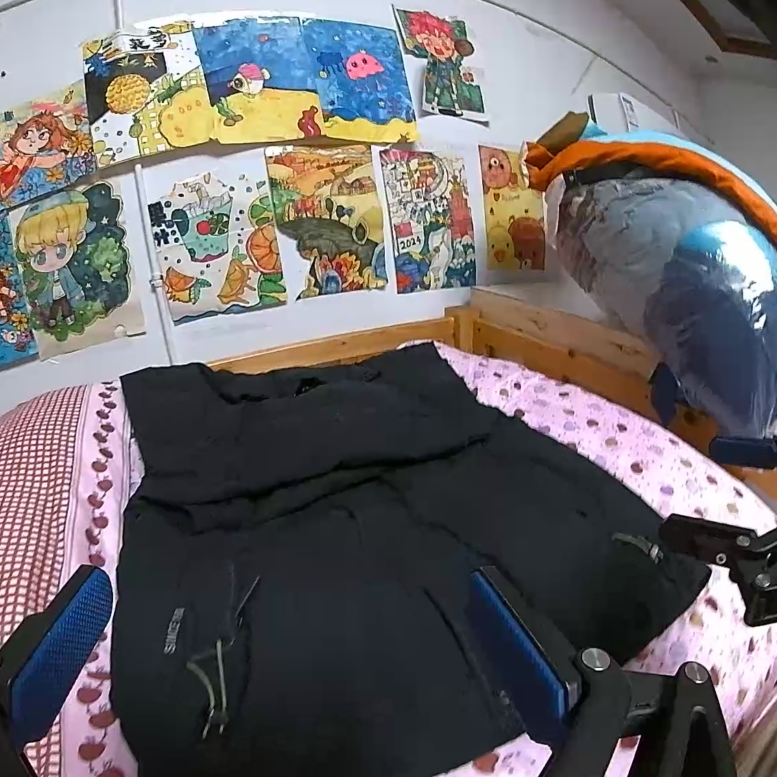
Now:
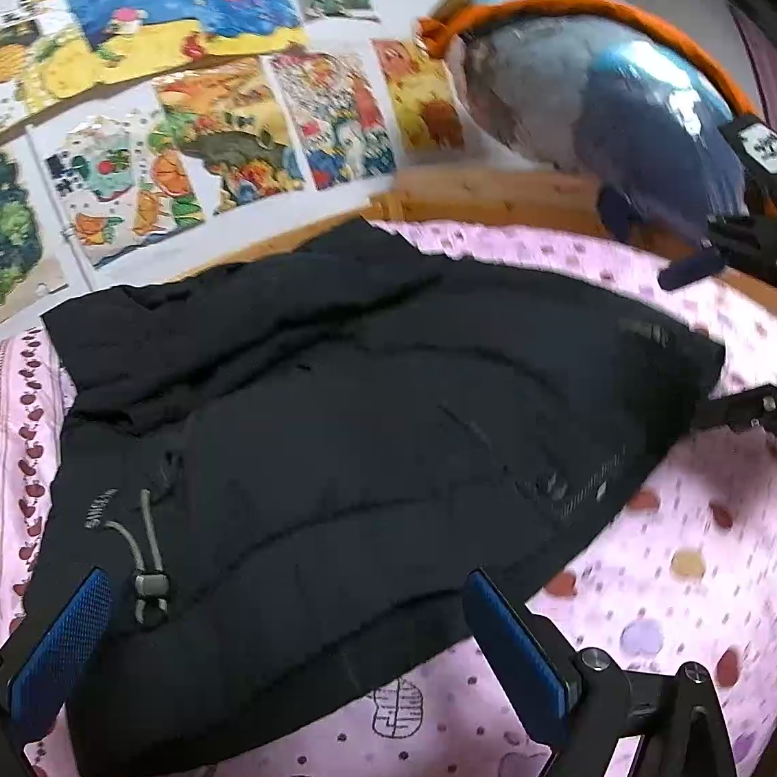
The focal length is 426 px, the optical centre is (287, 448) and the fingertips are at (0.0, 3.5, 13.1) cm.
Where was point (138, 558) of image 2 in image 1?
[211, 698]
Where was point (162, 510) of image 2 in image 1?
[230, 661]
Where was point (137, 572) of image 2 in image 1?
[211, 707]
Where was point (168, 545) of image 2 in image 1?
[231, 692]
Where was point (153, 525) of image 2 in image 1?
[223, 675]
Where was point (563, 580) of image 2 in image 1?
[488, 758]
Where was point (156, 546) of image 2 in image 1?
[224, 690]
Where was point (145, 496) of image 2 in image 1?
[219, 646]
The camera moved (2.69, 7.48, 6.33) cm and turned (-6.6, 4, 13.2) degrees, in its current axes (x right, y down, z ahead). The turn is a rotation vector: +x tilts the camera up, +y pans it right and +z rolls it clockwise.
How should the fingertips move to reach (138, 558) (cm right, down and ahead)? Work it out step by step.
Same point in image 1: (211, 698)
Lens distortion: large, but it mostly cancels out here
With the camera's turn undone = (211, 698) rotated by (6.6, -4, -13.2) degrees = (237, 652)
Shift in x = 237 - 138 = 99 px
Pixels from centre = 237 - 287 = -50 px
Depth = (focal length * move right - pixels from centre * move ahead) / shift = (426 * 2.69 - (-50) * 6.33) / 99 = (1145.94 - (-316.5)) / 99 = 1462.44 / 99 = 14.8 cm
Right of the camera ≈ -5.6 cm
Down from the camera ≈ 4.1 cm
From the fingertips = (right, down, depth) - fingertips = (-5.6, 4.1, 14.8) - (0.0, 3.5, 13.1) = (-5.6, 0.6, 1.7) cm
Between the fingers? no
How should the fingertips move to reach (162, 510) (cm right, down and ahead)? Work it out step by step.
Same point in image 1: (230, 661)
Lens distortion: too large to triangulate
Estimated depth ≈ 15.5 cm
Right of the camera ≈ -4.7 cm
Down from the camera ≈ 2.3 cm
From the fingertips = (right, down, depth) - fingertips = (-4.7, 2.3, 15.5) - (0.0, 3.5, 13.1) = (-4.7, -1.2, 2.4) cm
Between the fingers? no
